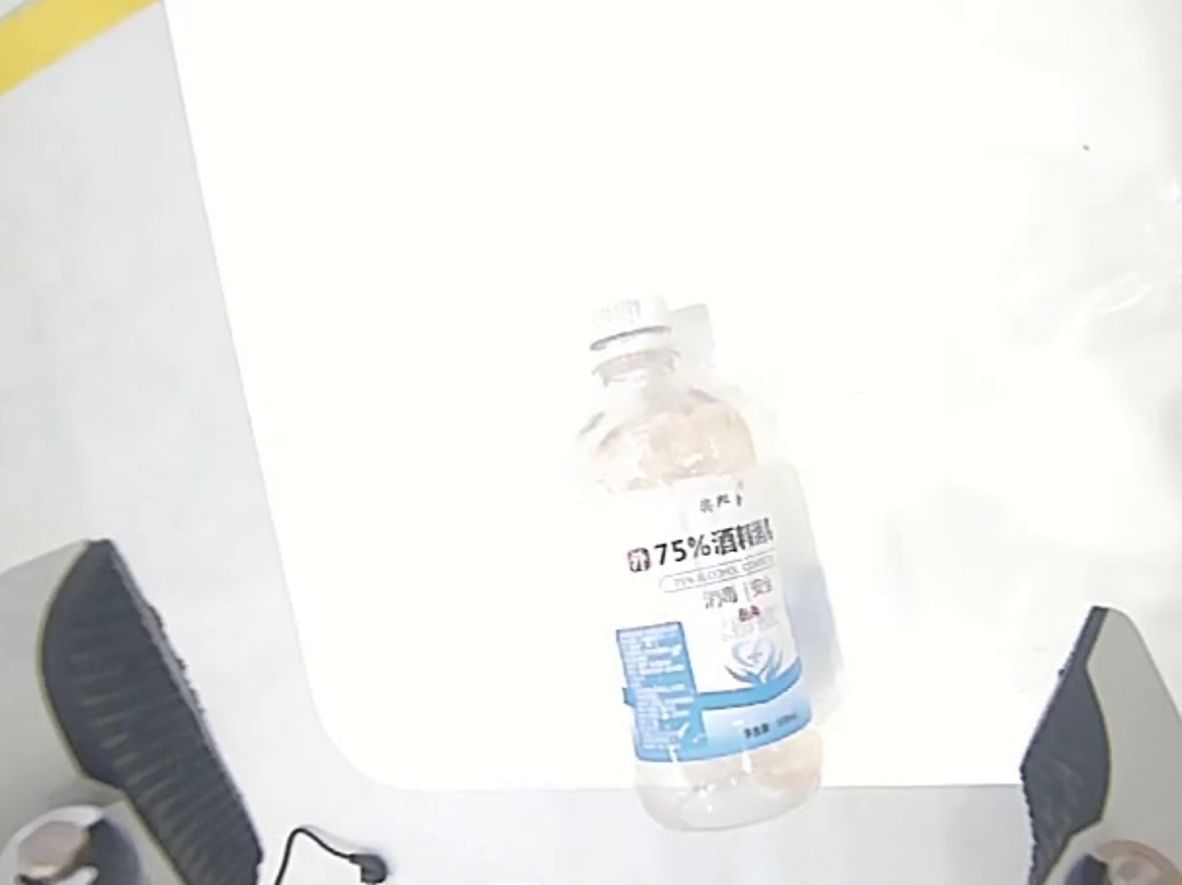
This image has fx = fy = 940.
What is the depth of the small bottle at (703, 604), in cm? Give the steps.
Physical size: about 17.8 cm
Endpoints: (654, 299), (739, 824)
Size in pixels = sqrt((739 - 654)^2 + (824 - 299)^2) = 532 px
Depth = focal length * physical size / size in pixels = 940 * 17.8 / 532 = 31.5 cm
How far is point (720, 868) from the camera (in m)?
1.05
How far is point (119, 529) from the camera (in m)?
1.37
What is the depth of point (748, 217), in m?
0.33
